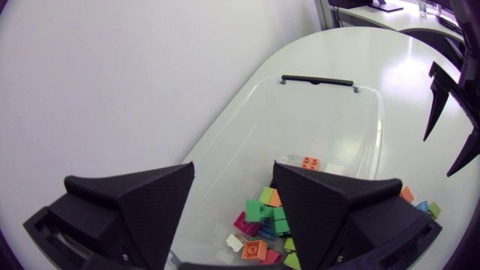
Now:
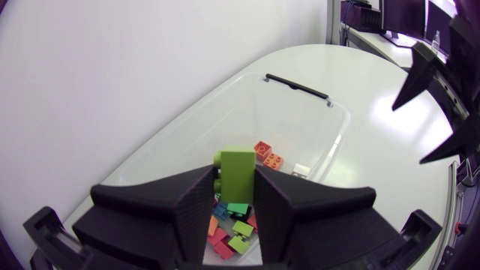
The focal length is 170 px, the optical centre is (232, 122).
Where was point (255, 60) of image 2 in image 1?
[259, 66]
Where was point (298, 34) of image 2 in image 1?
[293, 29]
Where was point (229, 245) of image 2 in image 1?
[285, 265]
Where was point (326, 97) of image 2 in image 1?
[352, 84]
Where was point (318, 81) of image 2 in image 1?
[328, 69]
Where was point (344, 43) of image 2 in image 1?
[338, 25]
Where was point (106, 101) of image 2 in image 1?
[119, 144]
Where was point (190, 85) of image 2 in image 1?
[201, 107]
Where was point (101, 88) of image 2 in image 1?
[110, 132]
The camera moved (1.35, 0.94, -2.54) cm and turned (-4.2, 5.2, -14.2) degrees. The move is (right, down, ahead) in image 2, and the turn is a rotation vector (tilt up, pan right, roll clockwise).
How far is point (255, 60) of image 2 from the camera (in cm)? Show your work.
In image 1: (259, 66)
Lens distortion: small
Corrected for the turn = (259, 66) rotated by (4.2, -5.2, 14.2) degrees = (259, 59)
Disparity in x = 259 - 255 = 4 px, too small to triangulate
Depth by eye ≈ 70.3 cm
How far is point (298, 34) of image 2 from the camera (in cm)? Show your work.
In image 1: (293, 29)
Lens distortion: too large to triangulate
Depth by eye ≈ 88.3 cm
